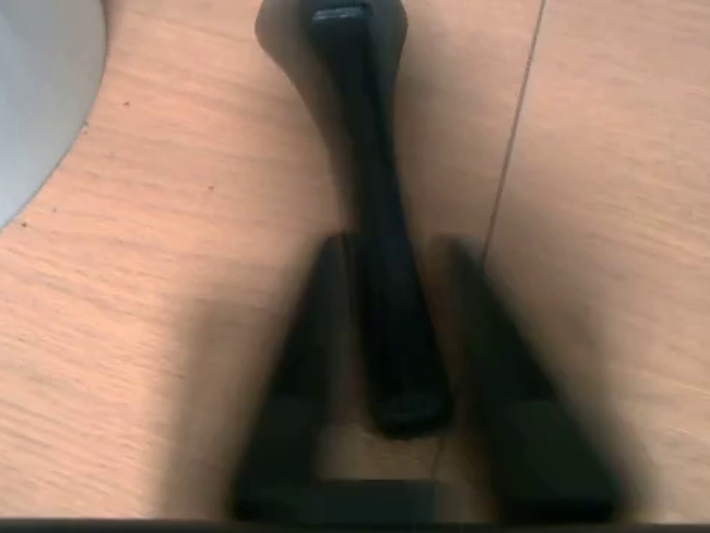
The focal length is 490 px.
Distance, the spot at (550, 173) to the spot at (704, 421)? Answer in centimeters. The actual distance between the spot at (550, 173) and the spot at (704, 421) is close to 9.0 cm.
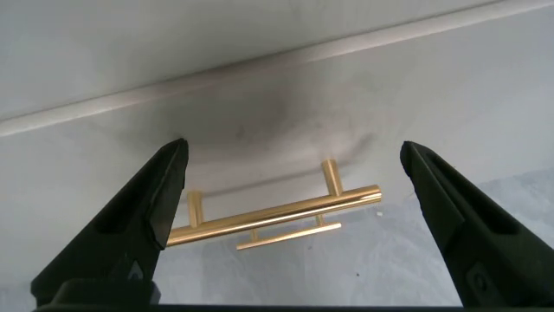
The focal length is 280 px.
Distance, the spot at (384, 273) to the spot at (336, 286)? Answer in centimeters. The actual distance between the spot at (384, 273) and the spot at (336, 286) is close to 10.4 cm.
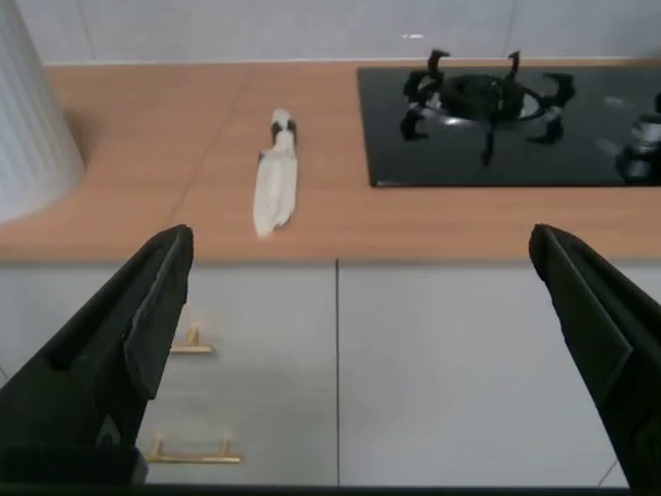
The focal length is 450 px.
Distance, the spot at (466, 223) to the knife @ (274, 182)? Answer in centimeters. The actual distance between the spot at (466, 223) and the knife @ (274, 182) is close to 19.3 cm.
